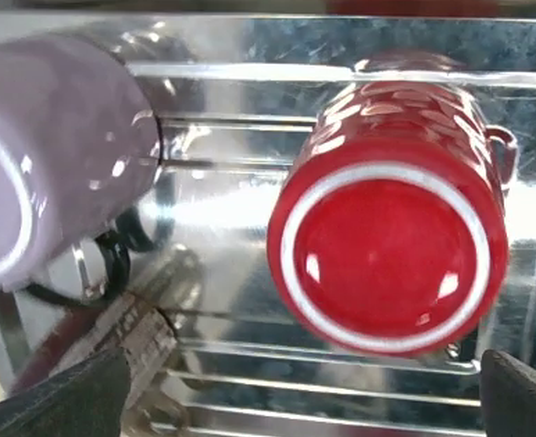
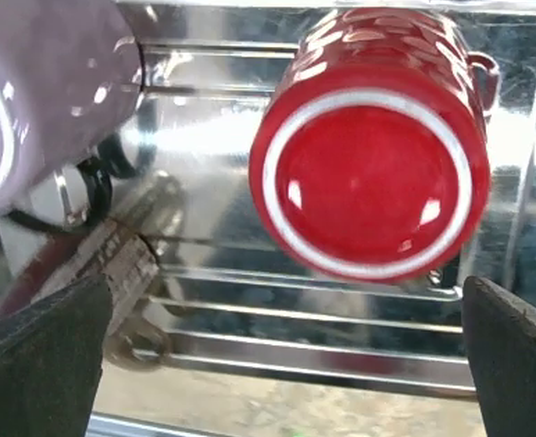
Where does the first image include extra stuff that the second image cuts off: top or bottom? Top.
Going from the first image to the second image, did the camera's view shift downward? Yes.
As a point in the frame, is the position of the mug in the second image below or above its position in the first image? Above.
